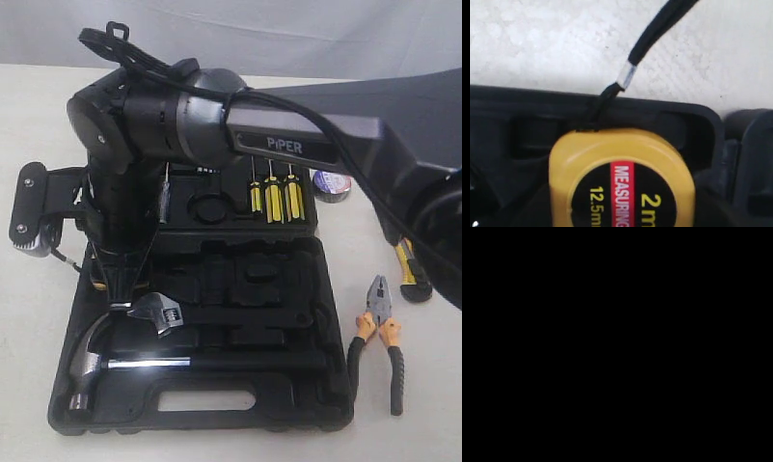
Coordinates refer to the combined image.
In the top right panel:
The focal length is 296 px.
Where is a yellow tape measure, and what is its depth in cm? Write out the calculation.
Pixel: (623, 201)
Edge pixels: (551, 205), (694, 197)
Size in pixels = √((694 − 551)² + (205 − 197)²) = 143 px
True size ≈ 5.5 cm
Distance = focal length × true size ÷ size in pixels = 296 × 5.5 ÷ 143 = 11.4 cm
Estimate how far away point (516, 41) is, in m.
0.14
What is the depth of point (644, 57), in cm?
15.1
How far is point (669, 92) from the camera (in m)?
0.16
